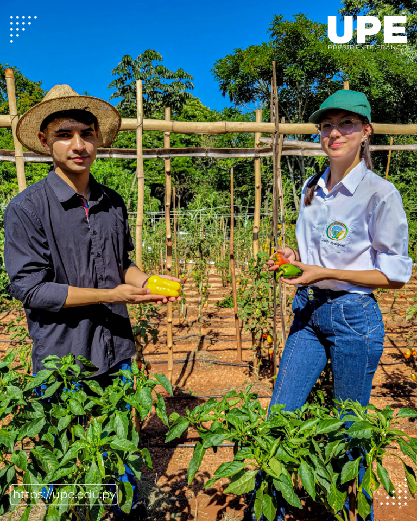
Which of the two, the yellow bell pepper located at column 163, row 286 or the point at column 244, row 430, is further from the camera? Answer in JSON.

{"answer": "yellow bell pepper located at column 163, row 286"}

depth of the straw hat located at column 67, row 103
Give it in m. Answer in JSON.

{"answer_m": 1.69}

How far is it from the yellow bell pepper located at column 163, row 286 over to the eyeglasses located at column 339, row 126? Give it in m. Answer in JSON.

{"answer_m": 0.76}

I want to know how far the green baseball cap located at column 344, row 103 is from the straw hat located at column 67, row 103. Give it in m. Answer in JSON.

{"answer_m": 0.87}

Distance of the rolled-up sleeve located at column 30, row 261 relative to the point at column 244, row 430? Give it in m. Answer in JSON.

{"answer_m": 0.78}

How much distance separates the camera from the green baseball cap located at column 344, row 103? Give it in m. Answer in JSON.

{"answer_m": 1.64}

